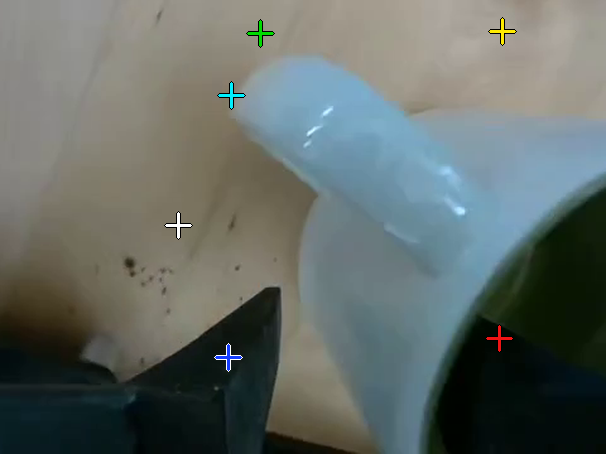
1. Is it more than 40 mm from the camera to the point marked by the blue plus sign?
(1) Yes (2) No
1
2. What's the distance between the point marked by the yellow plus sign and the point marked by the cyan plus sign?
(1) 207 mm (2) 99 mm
2
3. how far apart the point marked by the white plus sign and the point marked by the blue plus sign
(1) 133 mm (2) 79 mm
2
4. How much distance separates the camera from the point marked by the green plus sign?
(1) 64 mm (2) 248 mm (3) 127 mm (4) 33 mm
3
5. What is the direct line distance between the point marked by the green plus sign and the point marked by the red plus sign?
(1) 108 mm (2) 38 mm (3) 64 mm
1
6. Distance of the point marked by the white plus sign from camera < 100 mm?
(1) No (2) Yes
1
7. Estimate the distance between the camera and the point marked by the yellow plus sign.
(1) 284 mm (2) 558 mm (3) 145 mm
3
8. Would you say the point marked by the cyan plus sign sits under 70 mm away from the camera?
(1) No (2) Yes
1
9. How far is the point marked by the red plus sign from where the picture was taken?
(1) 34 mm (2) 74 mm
2
